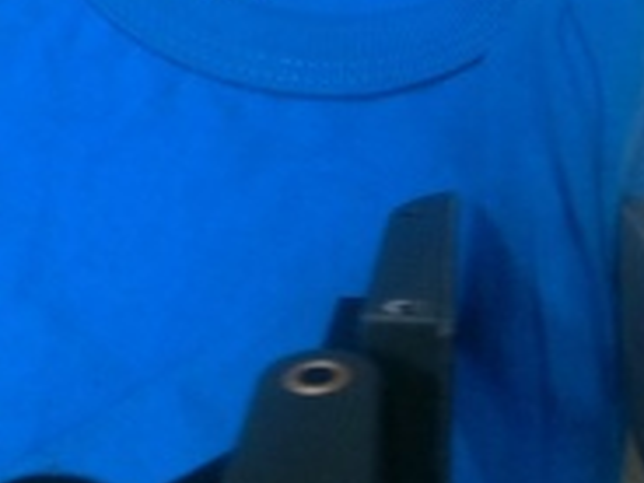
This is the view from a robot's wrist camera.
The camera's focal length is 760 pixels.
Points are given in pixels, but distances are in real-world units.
Q: What's the straight distance from point (292,71) over to point (96,75)? Tell me briefly.
A: Roughly 3.8 centimeters.
Q: Which is nearer to us in this shot, point (169,141) or point (169,428)? Answer in a sentence.
A: Point (169,428) is closer to the camera.
Q: Guess how far point (43,176) is from the lens. Tell me briefly.
A: Around 14.4 centimeters.
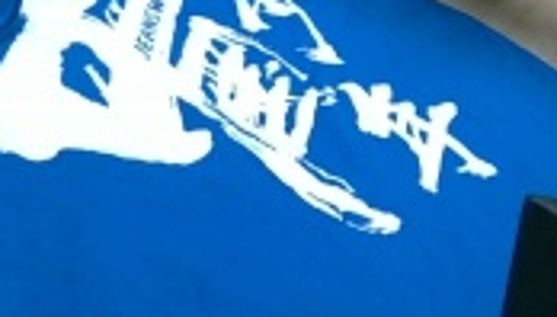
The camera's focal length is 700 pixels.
Q: What's the straight distance from point (168,49) over to point (299,68)? Tell me briefly.
A: Roughly 5.5 centimeters.
Q: Which is nearer to us in this shot, point (168,49) or point (209,248)? Answer in a sentence.
A: Point (209,248) is closer to the camera.
Q: Guess how far point (299,68) is from the lens. Tell me briefly.
A: Around 29.0 centimeters.
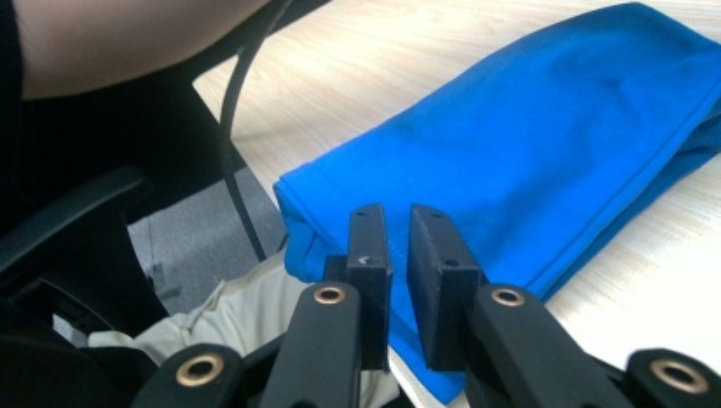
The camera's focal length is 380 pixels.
Q: What's the straight distance from point (247,143) over to point (624,27)? Tell me briefly.
A: Roughly 28.6 centimeters.
Q: Which is nearer to us in this shot, point (477,288) or point (414,60)? Answer in a sentence.
A: Point (477,288) is closer to the camera.
Q: Guess how far point (624,27) is from the lens. Tell me briefly.
A: Around 21.2 centimeters.
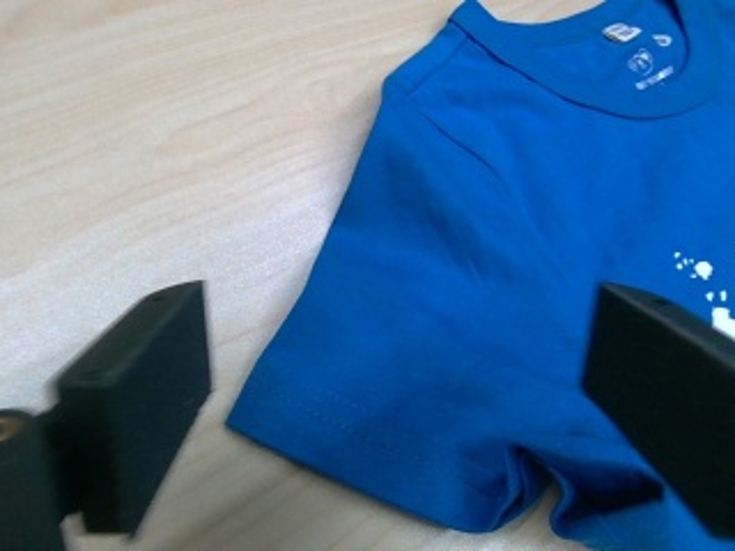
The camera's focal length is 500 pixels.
Q: What's the straight distance from point (467,44) over to point (67,189)? Tell me briefly.
A: Roughly 15.0 centimeters.
Q: Which is nearer to us in this shot, point (288,350) or point (134,138)? Answer in a sentence.
A: Point (288,350) is closer to the camera.
Q: Guess how far point (614,379) is from the lens. Tell me briefly.
A: Around 8.9 centimeters.
